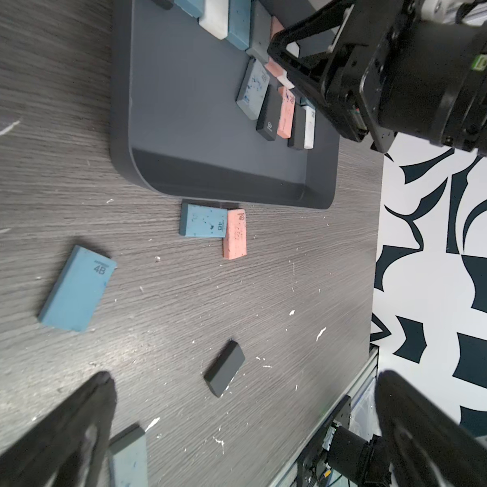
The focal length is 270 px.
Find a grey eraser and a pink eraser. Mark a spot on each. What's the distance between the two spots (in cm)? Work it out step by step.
Grey eraser: pixel (261, 17), depth ~ 25.5 cm
Pink eraser: pixel (234, 244), depth ~ 26.1 cm
Gap in the image plane ~ 20.1 cm
Depth gap = 26.1 - 25.5 = 0.6 cm
Total distance = sqrt(gap in the image plane**2 + depth gap**2) = sqrt(20.1**2 + 0.6**2) = 20.1 cm
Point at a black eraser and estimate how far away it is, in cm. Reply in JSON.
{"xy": [229, 362], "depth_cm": 27.1}
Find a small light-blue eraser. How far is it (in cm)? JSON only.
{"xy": [80, 286], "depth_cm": 16.1}
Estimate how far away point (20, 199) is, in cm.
14.4
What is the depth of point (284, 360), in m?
0.371
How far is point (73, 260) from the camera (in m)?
0.158
